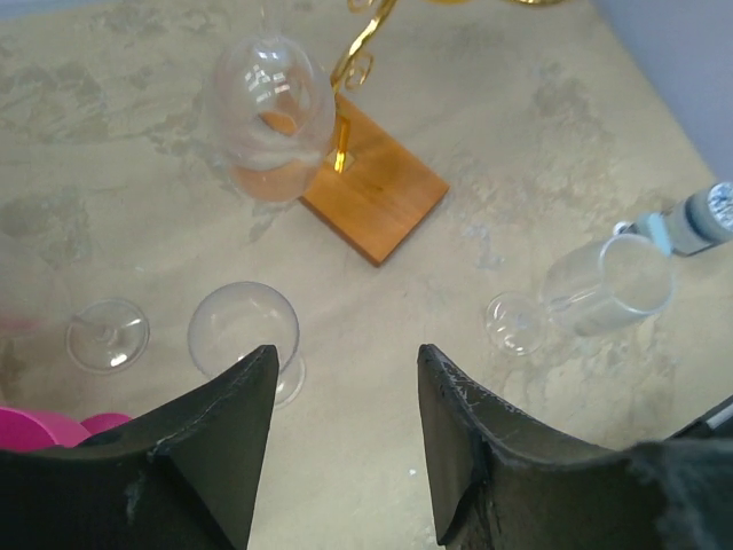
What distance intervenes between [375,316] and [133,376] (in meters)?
0.227

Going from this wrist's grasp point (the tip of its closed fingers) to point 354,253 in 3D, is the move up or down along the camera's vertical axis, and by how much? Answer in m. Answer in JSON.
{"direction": "up", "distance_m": 0.051}

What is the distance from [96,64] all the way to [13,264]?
0.764 feet

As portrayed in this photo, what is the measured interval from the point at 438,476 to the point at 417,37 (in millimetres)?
581

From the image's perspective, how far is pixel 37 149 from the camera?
44.0 cm

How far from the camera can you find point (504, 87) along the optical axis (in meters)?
0.562

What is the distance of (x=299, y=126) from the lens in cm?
22.8

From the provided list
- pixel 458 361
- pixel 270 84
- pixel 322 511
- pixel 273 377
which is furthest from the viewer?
pixel 458 361

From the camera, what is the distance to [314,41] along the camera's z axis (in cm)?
53.3

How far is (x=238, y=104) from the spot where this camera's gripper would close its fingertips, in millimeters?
145

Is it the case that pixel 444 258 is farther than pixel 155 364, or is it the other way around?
pixel 444 258

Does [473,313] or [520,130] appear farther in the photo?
[520,130]

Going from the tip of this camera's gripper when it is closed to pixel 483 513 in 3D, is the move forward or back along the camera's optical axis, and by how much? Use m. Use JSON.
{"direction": "back", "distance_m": 0.082}

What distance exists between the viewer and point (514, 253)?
0.494m

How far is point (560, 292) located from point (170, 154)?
0.401m

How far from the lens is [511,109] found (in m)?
0.553

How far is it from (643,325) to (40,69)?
27.92 inches

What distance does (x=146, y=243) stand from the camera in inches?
16.94

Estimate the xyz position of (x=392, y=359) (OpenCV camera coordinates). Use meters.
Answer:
(0.020, 0.078, 0.437)

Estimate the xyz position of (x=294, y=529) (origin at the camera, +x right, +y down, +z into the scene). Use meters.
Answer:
(-0.066, 0.215, 0.379)

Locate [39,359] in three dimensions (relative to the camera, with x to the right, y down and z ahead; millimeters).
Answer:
(-292, 70, 386)

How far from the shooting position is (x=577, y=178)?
0.539m

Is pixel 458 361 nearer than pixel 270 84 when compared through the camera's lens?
No

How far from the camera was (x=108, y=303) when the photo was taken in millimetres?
408

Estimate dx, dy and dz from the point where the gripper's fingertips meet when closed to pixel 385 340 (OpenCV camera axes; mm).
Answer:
(21, 36, 293)

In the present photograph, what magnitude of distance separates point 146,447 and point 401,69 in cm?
55.8

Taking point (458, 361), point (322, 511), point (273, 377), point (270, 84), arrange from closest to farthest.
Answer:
point (273, 377) < point (270, 84) < point (322, 511) < point (458, 361)
